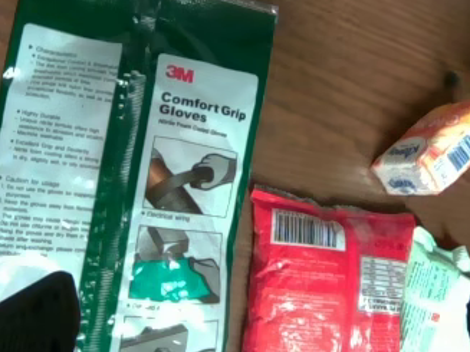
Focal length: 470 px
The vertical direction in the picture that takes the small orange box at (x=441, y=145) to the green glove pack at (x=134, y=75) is up.
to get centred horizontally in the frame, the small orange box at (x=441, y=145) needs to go left.
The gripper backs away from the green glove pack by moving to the right.
